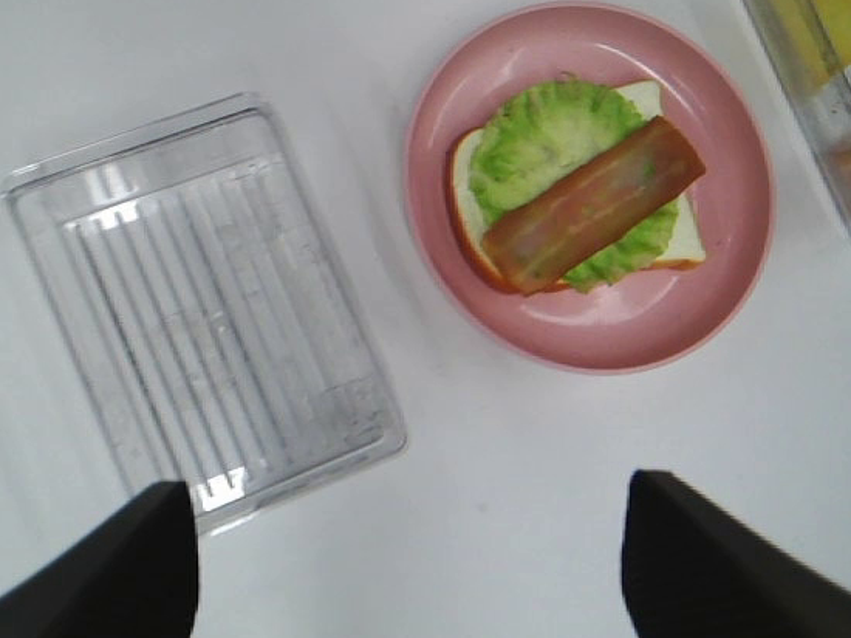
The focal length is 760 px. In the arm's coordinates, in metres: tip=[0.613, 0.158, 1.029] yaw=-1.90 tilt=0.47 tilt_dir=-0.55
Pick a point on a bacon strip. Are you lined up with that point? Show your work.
Bacon strip: pixel (540, 239)
Going straight down, the gripper lands at: (332, 439)
Offset right in the image ≈ 0.106 m
Offset up in the image ≈ 0.107 m
Image right, in the arm's axes = (cos(yaw), sin(yaw)) = (cos(-1.90), sin(-1.90)) = (-0.323, -0.946)
Image up, in the arm's axes = (-sin(yaw), cos(yaw)) = (0.946, -0.323)
Move = offset right × image right + offset up × image up = 0.106 × (-0.323, -0.946) + 0.107 × (0.946, -0.323) = (0.067, -0.135) m
New position = tip + move = (0.613, 0.158) + (0.067, -0.135) = (0.680, 0.023) m
Length of the move = √(0.067² + (-0.135)²) = 0.151 m
Lined up (within 0.02 m)? 0.151 ≥ 0.02, so no
